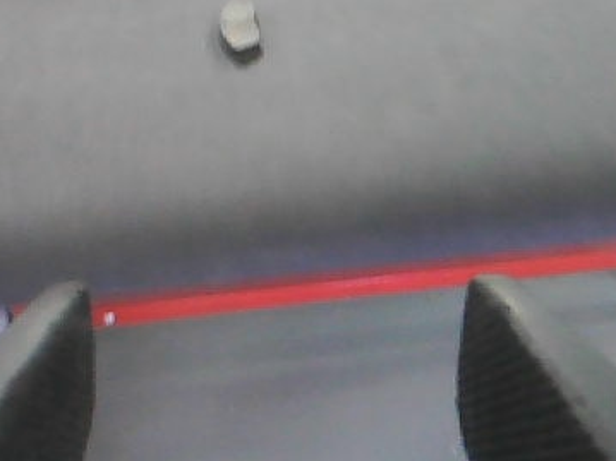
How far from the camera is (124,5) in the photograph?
80.7cm

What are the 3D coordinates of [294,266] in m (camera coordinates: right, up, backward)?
(-0.009, -0.024, -0.585)

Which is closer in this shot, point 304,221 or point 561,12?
point 304,221

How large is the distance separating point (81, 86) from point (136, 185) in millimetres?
117

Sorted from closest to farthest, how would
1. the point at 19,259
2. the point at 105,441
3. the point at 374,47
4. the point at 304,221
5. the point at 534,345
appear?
1. the point at 534,345
2. the point at 19,259
3. the point at 304,221
4. the point at 374,47
5. the point at 105,441

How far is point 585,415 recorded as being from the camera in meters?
0.087

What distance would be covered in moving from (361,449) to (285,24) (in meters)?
0.642

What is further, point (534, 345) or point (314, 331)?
point (314, 331)

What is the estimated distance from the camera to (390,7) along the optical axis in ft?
2.525

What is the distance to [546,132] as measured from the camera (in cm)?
60.7

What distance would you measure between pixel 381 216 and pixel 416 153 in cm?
5.6

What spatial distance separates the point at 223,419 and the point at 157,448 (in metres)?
0.097

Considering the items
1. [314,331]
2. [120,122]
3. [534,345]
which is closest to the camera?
[534,345]

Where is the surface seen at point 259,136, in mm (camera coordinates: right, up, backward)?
(-35, 69, -619)

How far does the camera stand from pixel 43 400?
0.086m

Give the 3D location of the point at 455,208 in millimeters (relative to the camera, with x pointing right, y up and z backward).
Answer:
(100, 15, -581)

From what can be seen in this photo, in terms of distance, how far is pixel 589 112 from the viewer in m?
0.620

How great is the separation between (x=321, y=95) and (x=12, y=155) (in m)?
0.235

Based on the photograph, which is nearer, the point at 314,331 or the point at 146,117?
the point at 146,117

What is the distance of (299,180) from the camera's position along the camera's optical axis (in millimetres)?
585

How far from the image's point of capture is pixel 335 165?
59.3cm

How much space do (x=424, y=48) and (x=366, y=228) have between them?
207mm

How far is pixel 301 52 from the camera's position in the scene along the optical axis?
714mm
